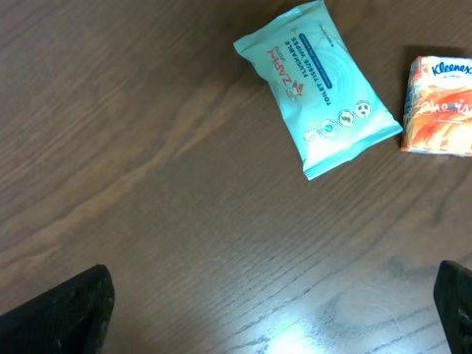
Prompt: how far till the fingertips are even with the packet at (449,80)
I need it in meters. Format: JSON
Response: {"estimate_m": 0.177}

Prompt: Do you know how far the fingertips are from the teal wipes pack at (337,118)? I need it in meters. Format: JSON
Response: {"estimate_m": 0.184}

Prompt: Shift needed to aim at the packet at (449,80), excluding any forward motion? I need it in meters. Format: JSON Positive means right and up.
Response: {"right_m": 0.136, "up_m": 0.037}

